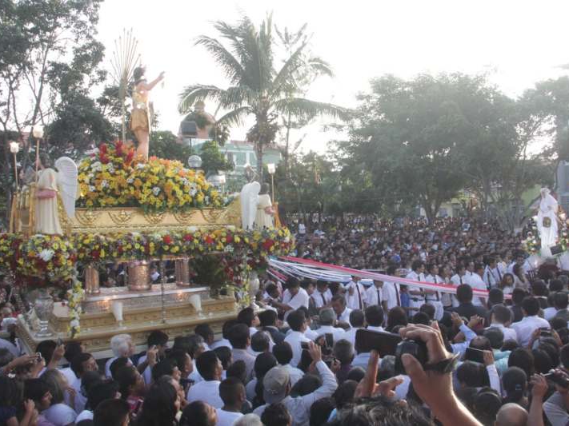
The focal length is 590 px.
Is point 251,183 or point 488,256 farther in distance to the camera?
point 488,256

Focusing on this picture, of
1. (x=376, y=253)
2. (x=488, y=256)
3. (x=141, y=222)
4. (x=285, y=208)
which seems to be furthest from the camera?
(x=285, y=208)

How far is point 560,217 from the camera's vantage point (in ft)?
50.0

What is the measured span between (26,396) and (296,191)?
28009 millimetres

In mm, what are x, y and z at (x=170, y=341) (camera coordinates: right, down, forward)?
(-1804, 2033, 9316)

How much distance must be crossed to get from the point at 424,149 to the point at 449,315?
1917 cm

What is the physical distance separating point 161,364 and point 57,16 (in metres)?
17.6

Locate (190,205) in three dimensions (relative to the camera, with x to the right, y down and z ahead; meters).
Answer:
(-1.59, -0.14, 10.00)

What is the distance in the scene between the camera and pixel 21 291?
9.92m

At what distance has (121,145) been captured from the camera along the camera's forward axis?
32.6ft

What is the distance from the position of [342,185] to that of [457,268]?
64.8 ft

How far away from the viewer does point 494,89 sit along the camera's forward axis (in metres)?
24.9

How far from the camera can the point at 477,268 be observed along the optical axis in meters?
13.6

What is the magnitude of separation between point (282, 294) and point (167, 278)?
8.83ft

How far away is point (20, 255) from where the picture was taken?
26.7 feet

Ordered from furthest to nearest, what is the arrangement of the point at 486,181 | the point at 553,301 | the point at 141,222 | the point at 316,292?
the point at 486,181, the point at 316,292, the point at 141,222, the point at 553,301

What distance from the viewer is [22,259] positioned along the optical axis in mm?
8031

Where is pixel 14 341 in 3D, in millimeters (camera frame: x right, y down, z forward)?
(-4346, 2077, 9577)

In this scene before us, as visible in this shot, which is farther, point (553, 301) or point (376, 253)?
point (376, 253)

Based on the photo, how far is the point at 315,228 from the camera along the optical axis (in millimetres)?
33593

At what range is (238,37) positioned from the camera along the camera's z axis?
2062cm

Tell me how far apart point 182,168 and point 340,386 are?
22.5 feet

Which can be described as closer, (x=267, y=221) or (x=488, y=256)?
(x=267, y=221)
